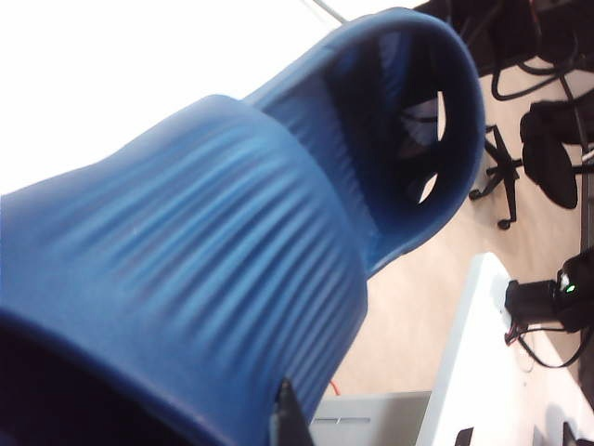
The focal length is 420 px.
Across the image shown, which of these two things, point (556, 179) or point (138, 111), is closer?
point (138, 111)

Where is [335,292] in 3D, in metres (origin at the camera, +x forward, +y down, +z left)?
(0.124, 0.020, -0.009)

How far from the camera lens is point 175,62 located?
1.013ft

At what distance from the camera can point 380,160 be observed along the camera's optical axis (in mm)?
184

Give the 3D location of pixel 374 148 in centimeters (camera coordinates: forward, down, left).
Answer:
(18.2, -3.3, -3.0)

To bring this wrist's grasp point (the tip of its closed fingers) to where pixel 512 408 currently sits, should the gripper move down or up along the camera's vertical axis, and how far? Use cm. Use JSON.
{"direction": "down", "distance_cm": 21.3}

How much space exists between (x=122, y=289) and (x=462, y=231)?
2.94m

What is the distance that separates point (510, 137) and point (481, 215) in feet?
3.05

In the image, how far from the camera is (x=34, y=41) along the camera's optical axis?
0.791 feet

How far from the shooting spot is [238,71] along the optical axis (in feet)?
1.15

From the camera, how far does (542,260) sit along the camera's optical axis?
3.85m

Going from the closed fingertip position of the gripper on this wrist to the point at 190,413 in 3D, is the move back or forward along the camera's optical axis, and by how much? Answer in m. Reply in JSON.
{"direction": "back", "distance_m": 0.021}

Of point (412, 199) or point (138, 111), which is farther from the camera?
point (138, 111)

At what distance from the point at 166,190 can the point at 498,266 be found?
2.208ft

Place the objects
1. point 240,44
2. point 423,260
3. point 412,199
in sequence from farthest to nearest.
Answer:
point 423,260, point 240,44, point 412,199

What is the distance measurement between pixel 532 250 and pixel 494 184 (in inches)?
31.87

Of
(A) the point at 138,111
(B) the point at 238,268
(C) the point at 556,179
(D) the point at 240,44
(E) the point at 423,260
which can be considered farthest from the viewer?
(C) the point at 556,179

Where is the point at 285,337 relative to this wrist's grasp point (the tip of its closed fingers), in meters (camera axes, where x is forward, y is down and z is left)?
(0.008, -0.010, -0.004)

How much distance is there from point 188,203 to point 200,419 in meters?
0.05

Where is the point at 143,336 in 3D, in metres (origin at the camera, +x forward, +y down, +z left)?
(0.075, 0.020, 0.029)

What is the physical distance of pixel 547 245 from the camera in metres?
4.05

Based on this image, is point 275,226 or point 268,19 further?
point 268,19

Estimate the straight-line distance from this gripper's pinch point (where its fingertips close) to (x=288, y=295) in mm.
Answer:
24

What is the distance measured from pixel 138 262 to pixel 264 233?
3.3cm

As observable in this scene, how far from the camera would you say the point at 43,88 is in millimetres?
239

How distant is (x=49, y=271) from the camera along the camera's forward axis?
0.07 m

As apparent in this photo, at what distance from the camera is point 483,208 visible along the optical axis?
3163mm
